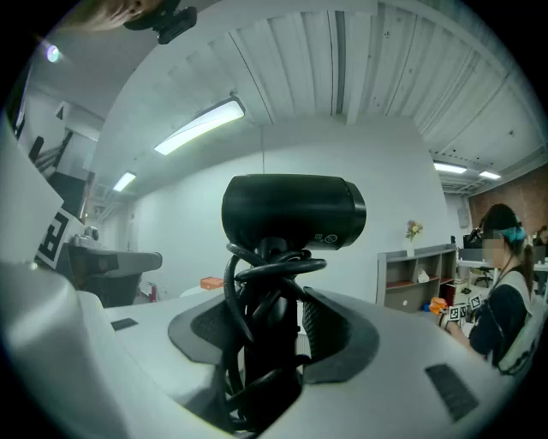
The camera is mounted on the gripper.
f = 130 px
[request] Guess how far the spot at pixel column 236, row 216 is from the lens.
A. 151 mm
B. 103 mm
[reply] B
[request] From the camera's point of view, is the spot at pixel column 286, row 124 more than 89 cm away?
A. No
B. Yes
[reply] B
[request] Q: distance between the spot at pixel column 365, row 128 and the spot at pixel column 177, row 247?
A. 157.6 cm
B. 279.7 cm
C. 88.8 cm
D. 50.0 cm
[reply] B
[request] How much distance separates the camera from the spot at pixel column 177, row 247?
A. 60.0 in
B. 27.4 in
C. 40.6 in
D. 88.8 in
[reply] A
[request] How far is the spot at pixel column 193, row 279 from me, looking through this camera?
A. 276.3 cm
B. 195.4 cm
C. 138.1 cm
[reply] C
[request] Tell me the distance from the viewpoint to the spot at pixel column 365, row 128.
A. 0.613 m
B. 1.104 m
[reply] B
